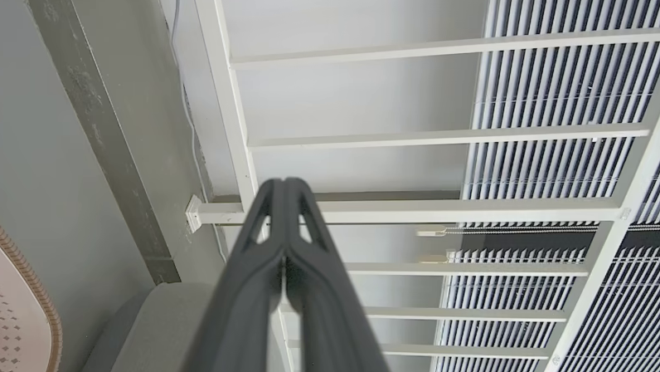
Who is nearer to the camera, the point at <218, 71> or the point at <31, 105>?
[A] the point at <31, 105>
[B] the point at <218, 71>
A
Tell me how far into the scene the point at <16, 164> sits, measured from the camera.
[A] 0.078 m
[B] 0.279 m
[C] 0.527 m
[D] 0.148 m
C
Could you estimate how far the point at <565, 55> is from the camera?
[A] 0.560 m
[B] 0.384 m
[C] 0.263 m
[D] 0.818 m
D
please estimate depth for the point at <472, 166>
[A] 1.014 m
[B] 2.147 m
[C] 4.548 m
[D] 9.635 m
A
